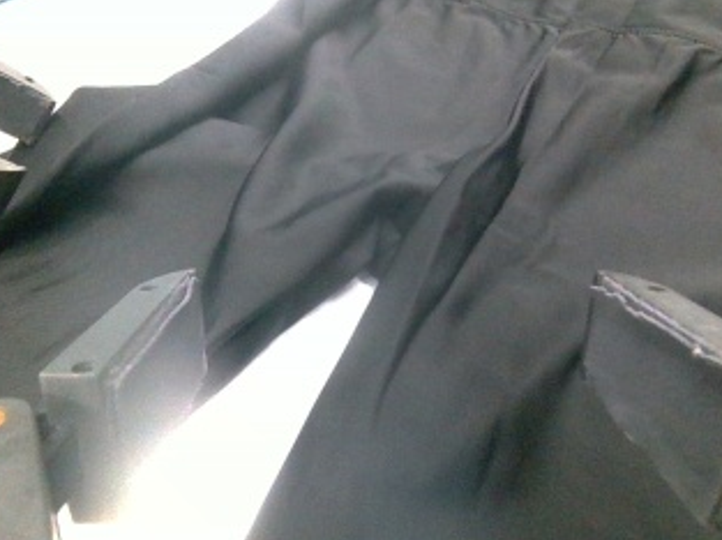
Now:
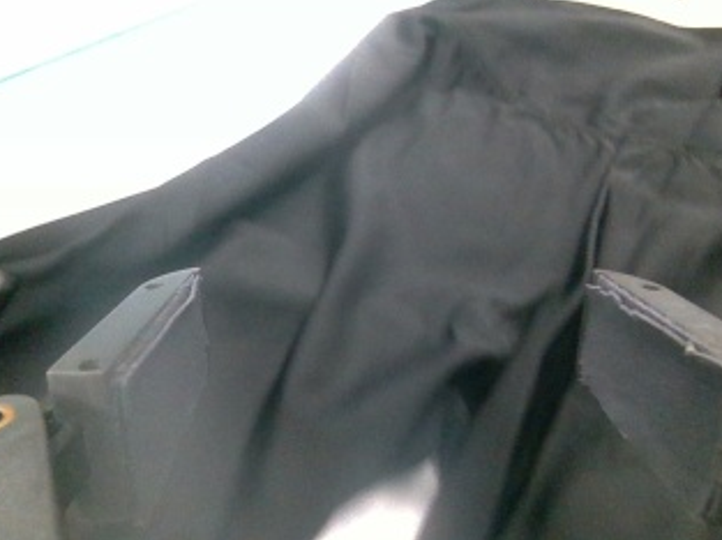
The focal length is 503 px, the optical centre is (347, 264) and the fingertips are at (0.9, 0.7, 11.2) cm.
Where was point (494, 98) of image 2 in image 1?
out of view
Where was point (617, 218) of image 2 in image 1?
[552, 87]
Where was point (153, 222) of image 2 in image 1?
[132, 124]
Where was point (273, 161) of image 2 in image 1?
[235, 68]
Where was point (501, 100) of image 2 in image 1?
out of view
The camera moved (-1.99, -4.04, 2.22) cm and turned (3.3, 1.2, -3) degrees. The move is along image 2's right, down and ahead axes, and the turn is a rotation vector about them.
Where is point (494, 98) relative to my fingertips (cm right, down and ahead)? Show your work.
In image 1: out of view, so can't triangulate
Estimated depth ≈ 25.4 cm
Right of the camera = (x - centre x) * depth / focal length = (494 - 347) * 25.4 / 503 = 7.4 cm
Down from the camera = (y - centre y) * depth / focal length = (98 - 264) * 25.4 / 503 = -8.4 cm
Offset = (right, down, depth) - fingertips = (7.4, -8.4, 25.4) - (0.9, 0.7, 11.2) = (6.5, -9.1, 14.2) cm
Between the fingers? no
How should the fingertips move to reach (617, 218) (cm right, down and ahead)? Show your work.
In image 1: (552, 87)
Lens distortion: small
With the camera's turn undone = (552, 87) rotated by (-3.3, -1.2, 3) degrees = (544, 131)
Disparity in y = 131 - 218 = -87 px
Pixels from centre = 131 - 264 = -133 px
Depth = (focal length * move down - pixels from centre * move ahead) / disparity = (503 * (-4.04) - (-133) * 2.22) / (-87) = (-2032.12 - (-295.26)) / (-87) = -1736.86 / (-87) = 20.0 cm
Right of the camera = (x - centre x) * depth / focal length = (617 - 347) * 20.0 / 503 = 10.7 cm
Down from the camera = (y - centre y) * depth / focal length = (218 - 264) * 20.0 / 503 = -1.8 cm
Offset = (right, down, depth) - fingertips = (10.7, -1.8, 20.0) - (0.9, 0.7, 11.2) = (9.8, -2.5, 8.8) cm
Between the fingers? no
